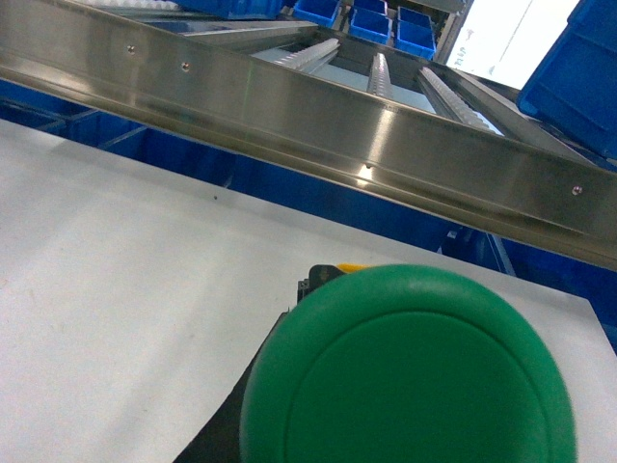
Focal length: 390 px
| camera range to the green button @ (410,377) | 6.2 cm |
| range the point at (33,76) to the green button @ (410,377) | 50.9 cm |
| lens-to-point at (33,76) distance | 40.9 cm |
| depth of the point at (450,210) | 42.4 cm |
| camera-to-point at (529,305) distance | 48.3 cm |
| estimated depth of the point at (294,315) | 6.9 cm |
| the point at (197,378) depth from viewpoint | 30.8 cm |
